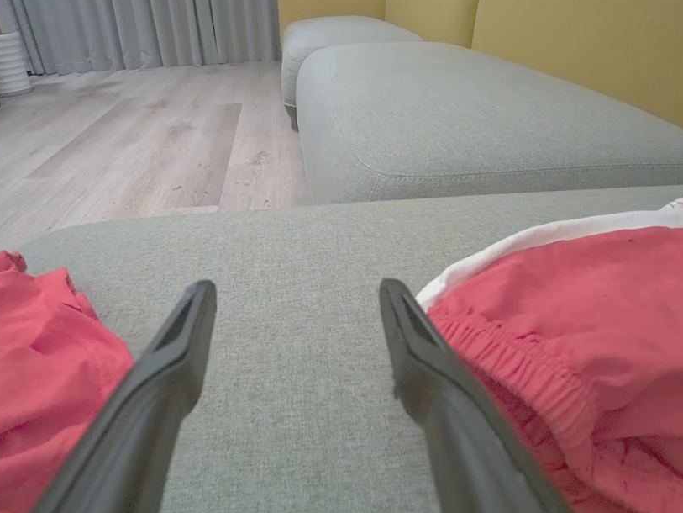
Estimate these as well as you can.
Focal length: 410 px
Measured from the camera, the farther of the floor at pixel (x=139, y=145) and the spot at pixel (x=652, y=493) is the floor at pixel (x=139, y=145).
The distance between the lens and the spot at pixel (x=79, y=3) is 2.884m.
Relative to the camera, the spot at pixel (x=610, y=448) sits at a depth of 0.144m.
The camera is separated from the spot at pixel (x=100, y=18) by 2.959m.
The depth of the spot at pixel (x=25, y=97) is 2.412m.
